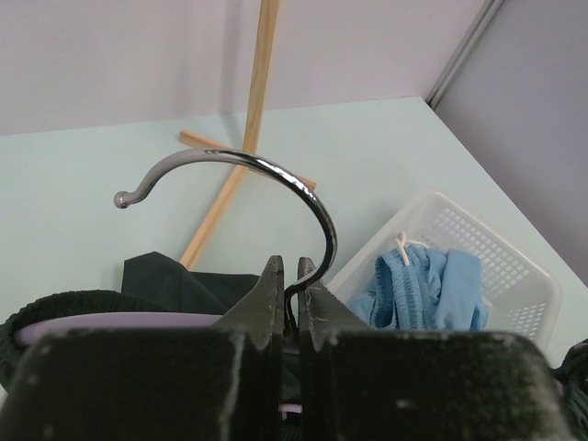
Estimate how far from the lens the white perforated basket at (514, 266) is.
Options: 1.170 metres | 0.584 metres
0.584 metres
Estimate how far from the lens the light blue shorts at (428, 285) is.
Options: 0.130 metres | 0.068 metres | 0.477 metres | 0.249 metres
0.477 metres
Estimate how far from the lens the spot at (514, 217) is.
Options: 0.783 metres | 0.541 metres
0.783 metres
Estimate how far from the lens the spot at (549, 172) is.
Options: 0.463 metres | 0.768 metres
0.768 metres
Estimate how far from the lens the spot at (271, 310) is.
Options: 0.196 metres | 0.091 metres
0.091 metres
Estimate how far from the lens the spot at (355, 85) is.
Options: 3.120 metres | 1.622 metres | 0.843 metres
0.843 metres
